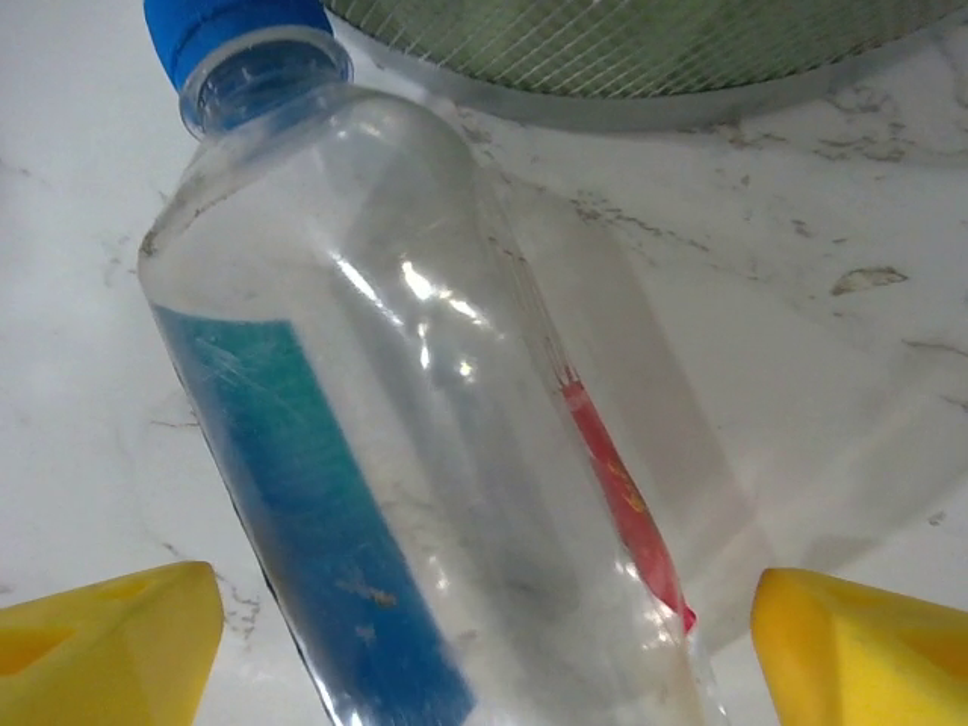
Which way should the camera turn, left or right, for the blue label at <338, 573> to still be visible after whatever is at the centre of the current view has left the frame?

left

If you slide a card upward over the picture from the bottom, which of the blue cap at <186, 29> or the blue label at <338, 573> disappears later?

the blue cap

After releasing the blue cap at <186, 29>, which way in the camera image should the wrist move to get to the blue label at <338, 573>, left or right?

right

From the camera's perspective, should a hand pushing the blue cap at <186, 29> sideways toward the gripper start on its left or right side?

left

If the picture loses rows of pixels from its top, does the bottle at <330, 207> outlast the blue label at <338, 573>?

no

